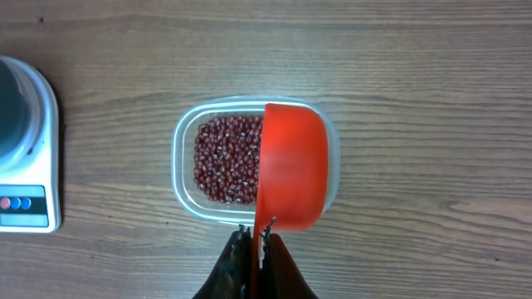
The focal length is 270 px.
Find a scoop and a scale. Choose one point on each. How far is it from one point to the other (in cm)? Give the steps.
Scoop: pixel (294, 145), depth: about 10.2 cm
Scale: pixel (30, 213), depth: about 33.4 cm
Gap across the image: about 31.5 cm
Depth gap = 33.4 - 10.2 = 23.2 cm
Straight-line distance = sqrt(gap across the image^2 + depth gap^2) = sqrt(31.5^2 + 23.2^2) = 39.1 cm
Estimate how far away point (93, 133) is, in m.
0.35
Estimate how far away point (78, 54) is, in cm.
35.0
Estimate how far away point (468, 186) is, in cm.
30.1
